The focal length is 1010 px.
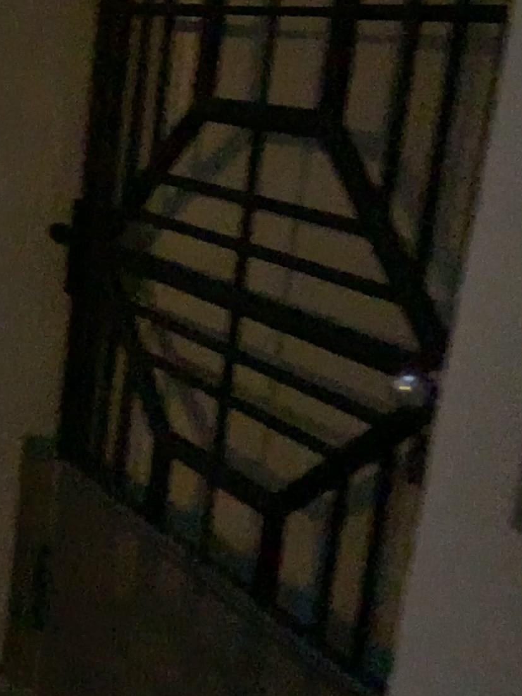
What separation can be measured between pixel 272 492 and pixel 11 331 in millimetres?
723

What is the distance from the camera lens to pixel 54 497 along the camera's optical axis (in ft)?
7.18

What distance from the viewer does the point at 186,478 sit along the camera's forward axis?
2.07m

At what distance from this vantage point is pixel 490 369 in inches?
35.4

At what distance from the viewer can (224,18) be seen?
1874 millimetres

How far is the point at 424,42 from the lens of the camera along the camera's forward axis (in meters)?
1.54

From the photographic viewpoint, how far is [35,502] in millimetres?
2269

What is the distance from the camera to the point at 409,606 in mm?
980

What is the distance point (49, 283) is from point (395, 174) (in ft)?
3.15

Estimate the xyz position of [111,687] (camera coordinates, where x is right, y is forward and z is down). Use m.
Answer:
(-0.31, 2.10, 0.70)

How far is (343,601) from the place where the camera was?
176 centimetres

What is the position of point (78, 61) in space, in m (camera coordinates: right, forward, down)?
(-0.39, 2.09, -0.61)

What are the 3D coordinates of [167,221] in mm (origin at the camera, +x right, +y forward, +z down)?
(-179, 1924, -242)

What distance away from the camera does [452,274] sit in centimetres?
136
